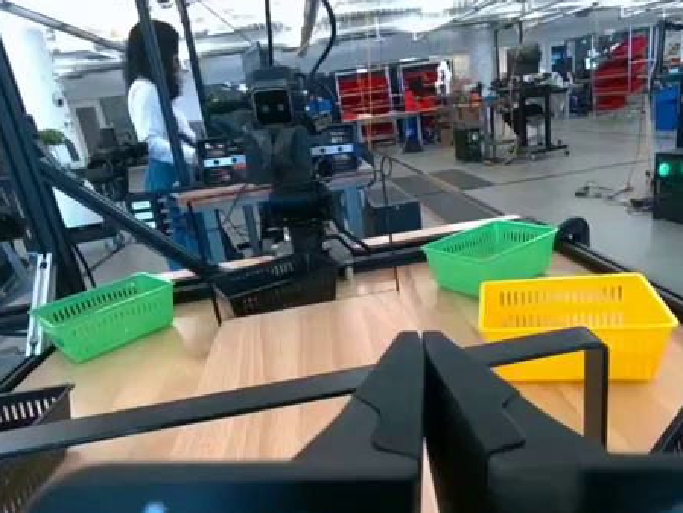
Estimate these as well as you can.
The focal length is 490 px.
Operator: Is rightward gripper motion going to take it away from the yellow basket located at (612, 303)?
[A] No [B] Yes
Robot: A
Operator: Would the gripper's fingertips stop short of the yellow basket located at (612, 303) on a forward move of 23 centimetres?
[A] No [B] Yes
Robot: B
